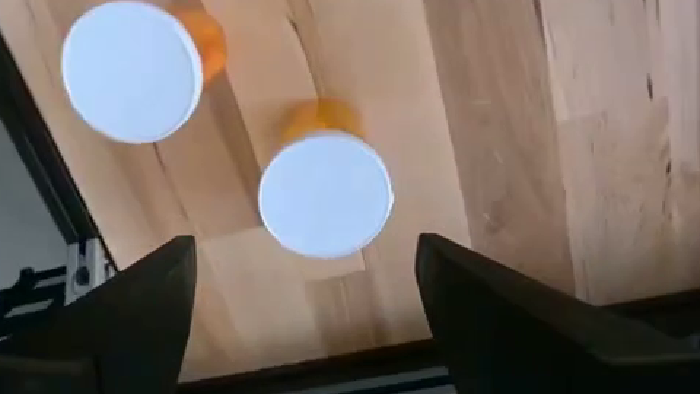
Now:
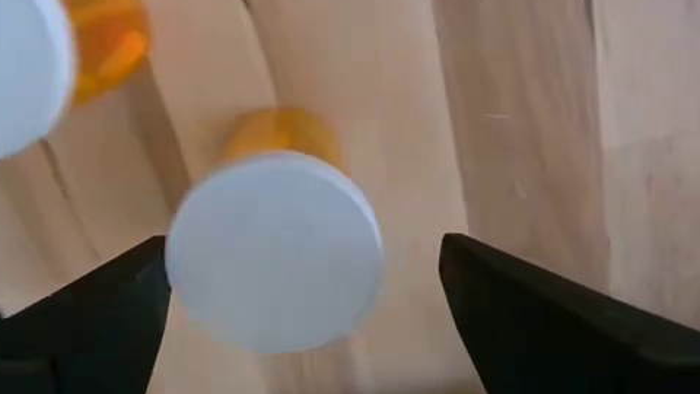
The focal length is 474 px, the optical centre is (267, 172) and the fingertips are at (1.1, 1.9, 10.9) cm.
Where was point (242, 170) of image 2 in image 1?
[303, 144]
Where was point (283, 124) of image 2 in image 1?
[322, 112]
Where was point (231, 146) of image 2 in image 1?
[286, 130]
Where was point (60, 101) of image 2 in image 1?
[192, 109]
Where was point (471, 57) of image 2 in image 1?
[457, 59]
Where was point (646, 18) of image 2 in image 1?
[582, 28]
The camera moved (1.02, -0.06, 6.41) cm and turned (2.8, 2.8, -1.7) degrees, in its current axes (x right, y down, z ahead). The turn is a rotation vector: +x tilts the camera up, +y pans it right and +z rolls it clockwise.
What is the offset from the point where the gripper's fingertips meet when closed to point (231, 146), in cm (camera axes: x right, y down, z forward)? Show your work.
In image 1: (286, 130)
Lens distortion: small
Without the rotation = (286, 130) rotated by (-2.8, -2.8, 1.7) degrees = (264, 154)
Disparity in x = 264 - 231 = 33 px
Pixels from centre = 264 - 267 = -3 px
Depth = (focal length * move right - pixels from centre * move ahead) / disparity = (474 * 1.02 - (-3) * 6.41) / 33 = (483.48 - (-19.23)) / 33 = 502.71 / 33 = 15.2 cm
Right of the camera = (x - centre x) * depth / focal length = (231 - 267) * 15.2 / 474 = -1.2 cm
Down from the camera = (y - centre y) * depth / focal length = (146 - 172) * 15.2 / 474 = -0.8 cm
From the fingertips = (right, down, depth) - fingertips = (-1.2, -0.8, 15.2) - (1.1, 1.9, 10.9) = (-2.3, -2.7, 4.3) cm
Is that point where the fingertips would close? no
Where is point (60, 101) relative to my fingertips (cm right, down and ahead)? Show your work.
In image 1: (192, 109)
Lens distortion: small
Without the rotation = (192, 109) rotated by (-2.8, -2.8, 1.7) degrees = (170, 129)
Disparity in x = 170 - 60 = 110 px
Pixels from centre = 170 - 267 = -97 px
Depth = (focal length * move right - pixels from centre * move ahead) / disparity = (474 * 1.02 - (-97) * 6.41) / 110 = (483.48 - (-621.77)) / 110 = 1105.25 / 110 = 10.0 cm
Right of the camera = (x - centre x) * depth / focal length = (60 - 267) * 10.0 / 474 = -4.4 cm
Down from the camera = (y - centre y) * depth / focal length = (101 - 172) * 10.0 / 474 = -1.5 cm
From the fingertips = (right, down, depth) - fingertips = (-4.4, -1.5, 10.0) - (1.1, 1.9, 10.9) = (-5.5, -3.4, -0.9) cm
Is that point where the fingertips would close? no
